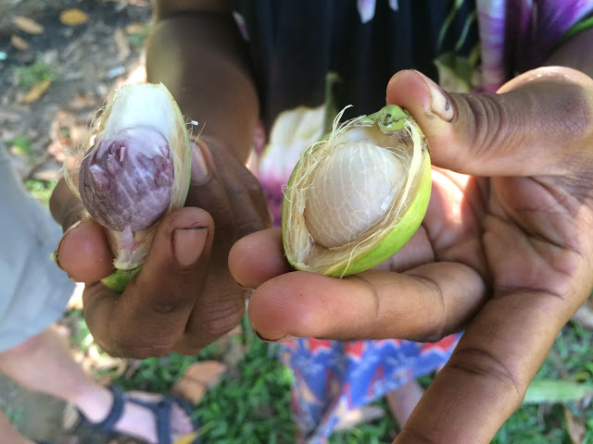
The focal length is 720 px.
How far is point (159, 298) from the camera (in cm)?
18.5
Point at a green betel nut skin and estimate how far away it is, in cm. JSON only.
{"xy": [358, 193], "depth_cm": 17.6}
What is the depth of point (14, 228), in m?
0.24
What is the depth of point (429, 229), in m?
0.22
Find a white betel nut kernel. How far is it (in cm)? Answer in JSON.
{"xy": [351, 191], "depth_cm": 17.6}
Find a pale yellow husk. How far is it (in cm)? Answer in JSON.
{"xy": [178, 139], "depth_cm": 18.5}
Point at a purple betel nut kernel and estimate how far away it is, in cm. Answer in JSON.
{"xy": [127, 178], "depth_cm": 17.3}
